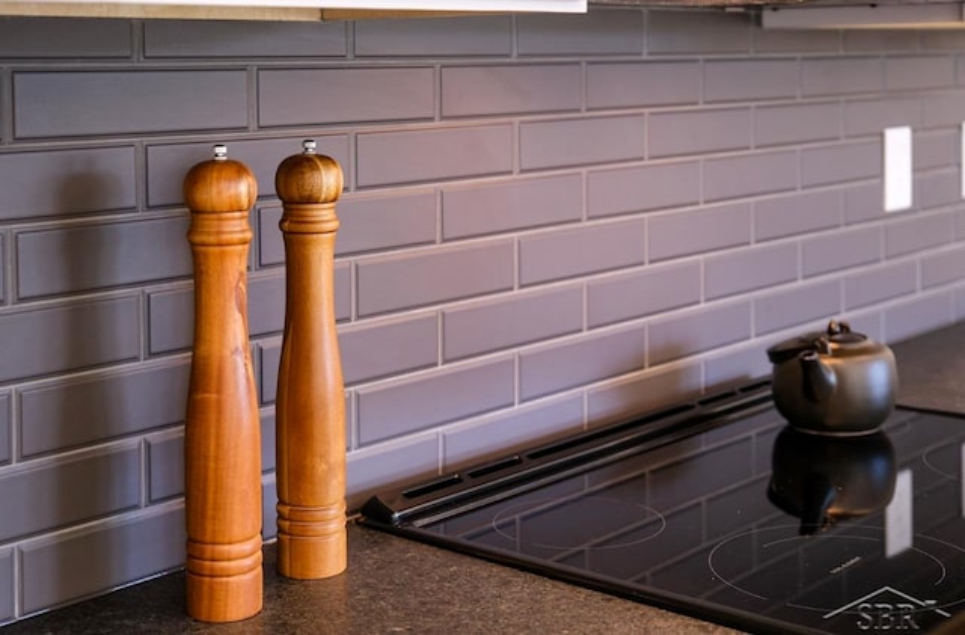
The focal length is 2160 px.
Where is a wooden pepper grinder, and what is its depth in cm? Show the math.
Location: (220, 403)
Edges: (220, 145), (225, 620)
Size in the image = √((225 − 220)² + (620 − 145)²) = 475 px
Physical size ≈ 39.2 cm
Distance = focal length × physical size ÷ size in the image = 2160 × 39.2 ÷ 475 = 178.3 cm
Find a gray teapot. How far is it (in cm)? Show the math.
Location: (834, 380)
Edges: (774, 373), (896, 389)
Size in the image = √((896 − 774)² + (389 − 373)²) = 123 px
Physical size ≈ 13.4 cm
Distance = focal length × physical size ÷ size in the image = 2160 × 13.4 ÷ 123 = 235.3 cm
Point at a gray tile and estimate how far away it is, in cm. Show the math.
Location: (128, 103)
Edges: (17, 106), (246, 100)
Size in the image = √((246 − 17)² + (106 − 100)²) = 229 px
Physical size ≈ 19.9 cm
Distance = focal length × physical size ÷ size in the image = 2160 × 19.9 ÷ 229 = 187.7 cm
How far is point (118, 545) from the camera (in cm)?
191.1
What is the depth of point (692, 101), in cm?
250.2
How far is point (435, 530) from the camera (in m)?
2.063
